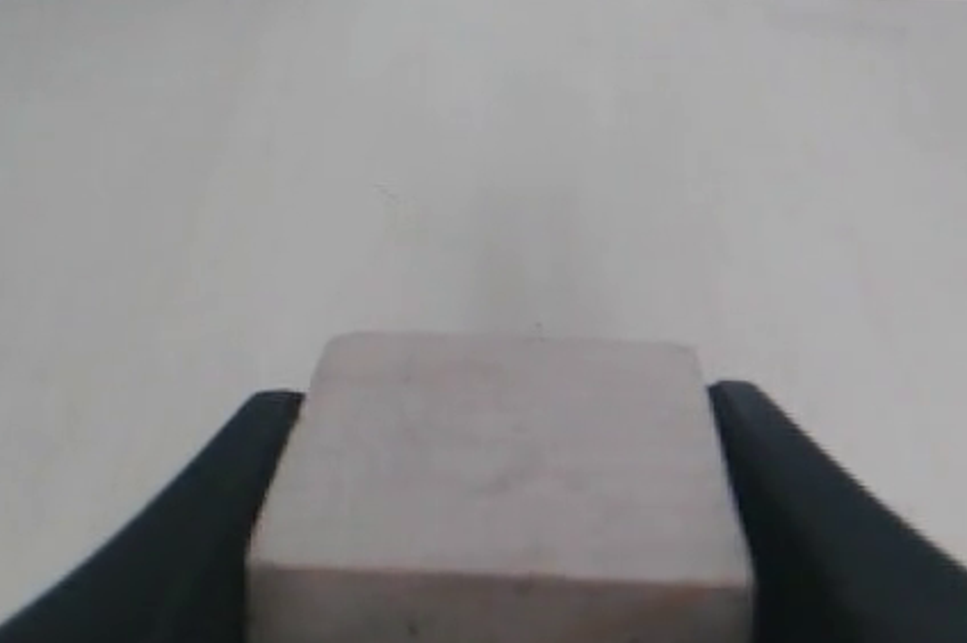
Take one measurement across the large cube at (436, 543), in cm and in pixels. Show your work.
Real size ~ 3.7 cm
Edges: (252, 543), (742, 543)
Size in the image = 742 - 252 = 490 px
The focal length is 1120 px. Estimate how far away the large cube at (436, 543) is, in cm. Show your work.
Distance = focal length * real size / size in the image = 1120 * 3.7 / 490 = 8.5 cm
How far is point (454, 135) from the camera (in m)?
0.602
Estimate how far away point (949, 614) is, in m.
0.070
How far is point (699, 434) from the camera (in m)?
0.100
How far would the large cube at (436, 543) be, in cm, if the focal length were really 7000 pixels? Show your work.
Distance = focal length * real size / size in the image = 7000 * 3.7 / 490 = 52.9 cm
